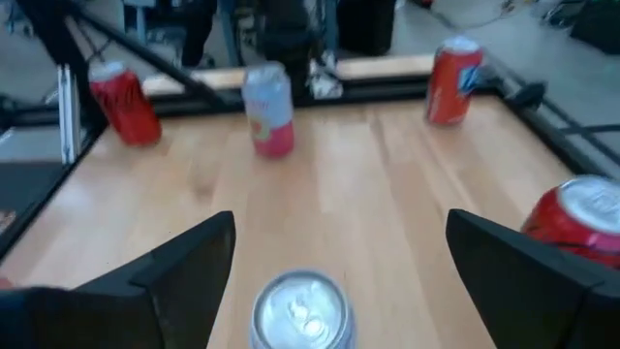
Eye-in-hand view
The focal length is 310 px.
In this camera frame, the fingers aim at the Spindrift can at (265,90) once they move up.
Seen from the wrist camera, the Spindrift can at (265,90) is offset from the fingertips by 6.4 cm to the left.
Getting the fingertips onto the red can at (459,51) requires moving 19.6 cm to the right, 6.4 cm up and 36.0 cm forward.
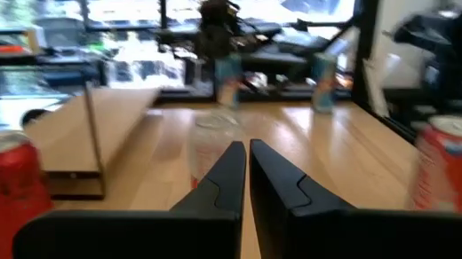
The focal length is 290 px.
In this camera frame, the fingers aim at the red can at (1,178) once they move down.
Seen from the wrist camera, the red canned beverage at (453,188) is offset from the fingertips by 22.6 cm to the right.
